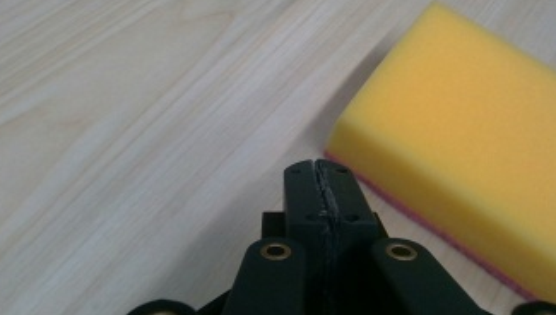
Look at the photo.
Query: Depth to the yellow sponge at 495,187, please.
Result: ~113 mm
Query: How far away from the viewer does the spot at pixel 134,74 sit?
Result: ~154 mm
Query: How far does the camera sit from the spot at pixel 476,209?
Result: ~113 mm
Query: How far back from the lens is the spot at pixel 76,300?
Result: ~116 mm
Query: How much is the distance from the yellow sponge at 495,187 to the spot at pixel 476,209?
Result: ~9 mm
